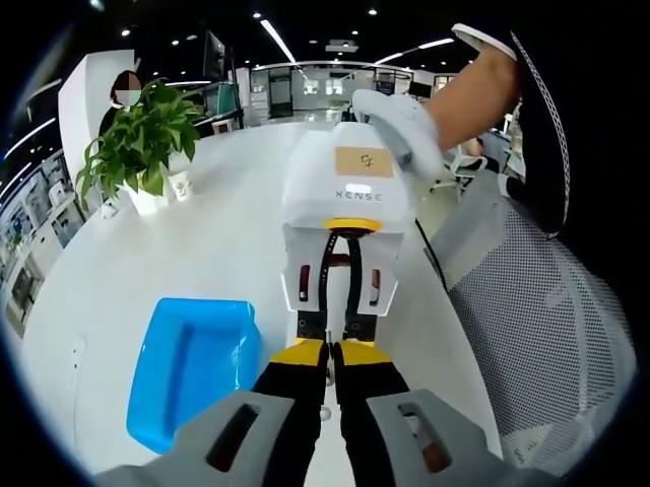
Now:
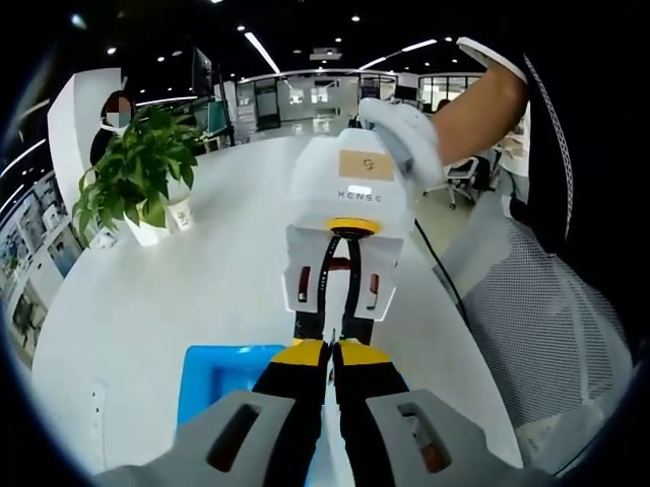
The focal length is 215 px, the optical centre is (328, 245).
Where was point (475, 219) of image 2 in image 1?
[468, 198]
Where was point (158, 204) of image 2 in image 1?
[158, 172]
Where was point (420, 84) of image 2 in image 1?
[436, 83]
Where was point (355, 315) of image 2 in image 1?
moved
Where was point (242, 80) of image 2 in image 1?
[256, 67]
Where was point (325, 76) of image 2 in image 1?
[341, 68]
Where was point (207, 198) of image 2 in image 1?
[208, 173]
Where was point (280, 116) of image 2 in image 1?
[293, 105]
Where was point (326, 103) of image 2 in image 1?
[340, 96]
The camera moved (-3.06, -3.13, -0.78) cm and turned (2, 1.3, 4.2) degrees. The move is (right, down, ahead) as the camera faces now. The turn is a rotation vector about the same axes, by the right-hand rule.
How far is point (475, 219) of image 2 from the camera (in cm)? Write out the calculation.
Same point in image 1: (468, 198)
Lens distortion: too large to triangulate
Estimated depth: about 26.8 cm
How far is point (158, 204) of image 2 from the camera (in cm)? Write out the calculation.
Same point in image 1: (158, 172)
Lens distortion: too large to triangulate
Estimated depth: about 34.7 cm
